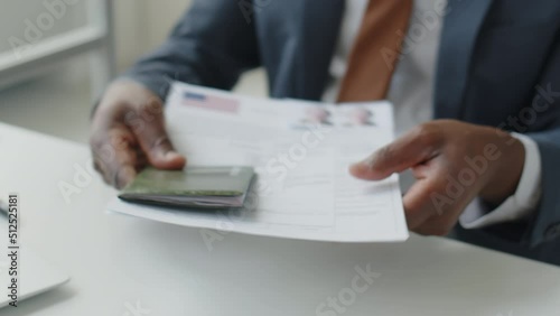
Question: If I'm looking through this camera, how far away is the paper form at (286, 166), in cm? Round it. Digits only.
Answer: 102

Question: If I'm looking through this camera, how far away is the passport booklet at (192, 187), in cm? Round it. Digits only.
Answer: 93

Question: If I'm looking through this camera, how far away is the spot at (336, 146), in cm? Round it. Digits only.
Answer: 105

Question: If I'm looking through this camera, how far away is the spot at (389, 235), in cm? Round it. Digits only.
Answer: 88

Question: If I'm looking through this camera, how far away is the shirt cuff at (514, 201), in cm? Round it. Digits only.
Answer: 102

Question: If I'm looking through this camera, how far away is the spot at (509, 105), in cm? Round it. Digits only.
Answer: 118

